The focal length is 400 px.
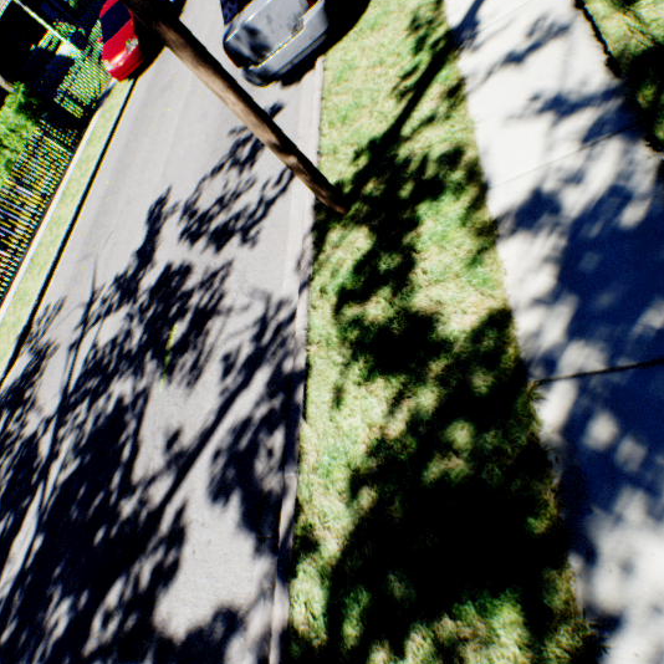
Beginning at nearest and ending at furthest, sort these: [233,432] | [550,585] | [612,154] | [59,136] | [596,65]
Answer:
[550,585]
[612,154]
[596,65]
[233,432]
[59,136]

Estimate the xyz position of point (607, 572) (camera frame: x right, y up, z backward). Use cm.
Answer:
(142, -123, -199)

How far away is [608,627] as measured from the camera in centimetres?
192

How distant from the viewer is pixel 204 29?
11823 mm

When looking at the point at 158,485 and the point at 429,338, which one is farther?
the point at 158,485

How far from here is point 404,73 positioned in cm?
471

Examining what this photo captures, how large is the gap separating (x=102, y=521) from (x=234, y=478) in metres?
2.25

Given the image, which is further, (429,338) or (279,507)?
(279,507)

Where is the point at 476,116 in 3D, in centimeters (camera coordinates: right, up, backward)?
(142, 211, -373)

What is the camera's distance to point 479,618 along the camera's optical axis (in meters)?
2.26

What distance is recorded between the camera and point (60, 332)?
8.70 metres

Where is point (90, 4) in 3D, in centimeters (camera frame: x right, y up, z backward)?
(-2023, 2763, -3397)

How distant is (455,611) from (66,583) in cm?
486

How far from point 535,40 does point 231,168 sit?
4877mm

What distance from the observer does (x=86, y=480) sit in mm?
5666

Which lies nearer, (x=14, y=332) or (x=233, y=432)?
(x=233, y=432)

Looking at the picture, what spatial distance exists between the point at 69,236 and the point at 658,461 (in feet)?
43.8

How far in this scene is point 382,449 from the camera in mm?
3025

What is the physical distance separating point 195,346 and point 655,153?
5.09 m

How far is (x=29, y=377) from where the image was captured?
867cm

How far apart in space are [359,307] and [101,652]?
14.0ft

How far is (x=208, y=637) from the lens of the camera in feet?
11.5

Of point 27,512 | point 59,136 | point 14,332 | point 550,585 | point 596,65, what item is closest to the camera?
point 550,585
